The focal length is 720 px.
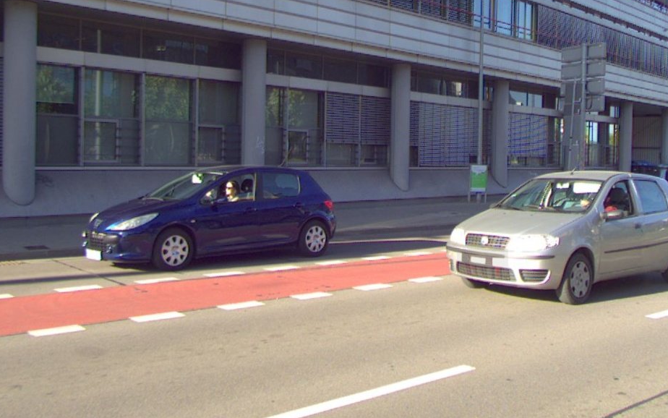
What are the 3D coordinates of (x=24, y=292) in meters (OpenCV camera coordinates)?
(-3.57, 0.92, 8.34)

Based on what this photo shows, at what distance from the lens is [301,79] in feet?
65.6

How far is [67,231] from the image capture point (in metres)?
13.3

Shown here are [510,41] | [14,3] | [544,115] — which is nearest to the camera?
[14,3]

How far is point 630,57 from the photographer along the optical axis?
3372cm

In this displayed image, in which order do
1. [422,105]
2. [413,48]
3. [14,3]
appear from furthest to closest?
[422,105] > [413,48] > [14,3]

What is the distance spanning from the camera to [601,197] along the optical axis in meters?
8.52

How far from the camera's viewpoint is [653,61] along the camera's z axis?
118ft

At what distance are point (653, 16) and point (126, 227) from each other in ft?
107

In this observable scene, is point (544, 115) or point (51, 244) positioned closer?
point (51, 244)

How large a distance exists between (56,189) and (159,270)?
5.79 metres

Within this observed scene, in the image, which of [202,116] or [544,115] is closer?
[202,116]

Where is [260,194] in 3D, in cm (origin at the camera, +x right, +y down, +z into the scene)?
(-119, -24, 1167)

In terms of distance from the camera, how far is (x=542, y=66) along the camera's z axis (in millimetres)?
27424

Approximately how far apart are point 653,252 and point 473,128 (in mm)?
17679

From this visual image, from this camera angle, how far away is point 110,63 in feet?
52.2

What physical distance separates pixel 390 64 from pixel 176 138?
8.32 meters

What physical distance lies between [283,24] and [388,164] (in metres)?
6.57

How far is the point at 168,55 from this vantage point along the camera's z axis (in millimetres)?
17250

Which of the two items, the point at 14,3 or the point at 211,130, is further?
the point at 211,130

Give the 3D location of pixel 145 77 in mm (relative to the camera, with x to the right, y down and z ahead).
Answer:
(-4461, -3009, 16835)

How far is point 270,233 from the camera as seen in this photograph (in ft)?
37.6

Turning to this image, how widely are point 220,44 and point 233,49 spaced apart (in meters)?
0.42
